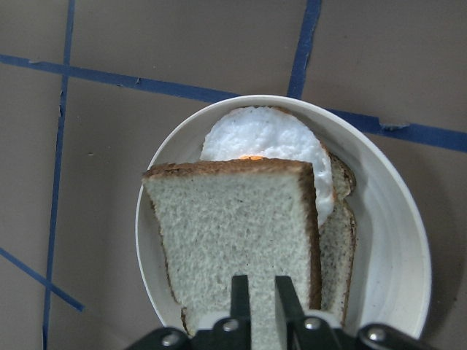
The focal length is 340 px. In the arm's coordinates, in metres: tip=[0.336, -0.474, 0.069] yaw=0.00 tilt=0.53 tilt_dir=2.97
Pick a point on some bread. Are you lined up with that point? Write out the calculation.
Bread: at (237, 216)
Where the gripper would land: (284, 277)
Gap right in the image: about -0.026 m
Gap up in the image: about 0.033 m
Image right, in the arm's axes = (cos(yaw), sin(yaw)) = (cos(0.00), sin(0.00)) = (1.000, 0.000)
Image up, in the arm's axes = (-sin(yaw), cos(yaw)) = (0.000, 1.000)
Move = gap right * image right + gap up * image up = -0.026 * (1.000, 0.000) + 0.033 * (0.000, 1.000) = (-0.026, 0.033) m
Target = tip + move = (0.336, -0.474) + (-0.026, 0.033) = (0.310, -0.441) m
Length of the move = sqrt((-0.026)^2 + 0.033^2) = 0.042 m
Lined up (within 0.02 m)? 0.042 >= 0.02, so no
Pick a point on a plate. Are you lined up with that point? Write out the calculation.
Plate: at (391, 275)
Where the gripper would land: (284, 277)
Gap right in the image: about 0.050 m
Gap up in the image: about -0.003 m
Image right, in the arm's axes = (cos(yaw), sin(yaw)) = (cos(0.00), sin(0.00)) = (1.000, 0.000)
Image up, in the arm's axes = (-sin(yaw), cos(yaw)) = (0.000, 1.000)
Move = gap right * image right + gap up * image up = 0.050 * (1.000, 0.000) + (-0.003) * (0.000, 1.000) = (0.050, -0.003) m
Target = tip + move = (0.336, -0.474) + (0.050, -0.003) = (0.386, -0.477) m
Length of the move = sqrt(0.050^2 + (-0.003)^2) = 0.050 m
Lined up (within 0.02 m)? 0.050 >= 0.02, so no
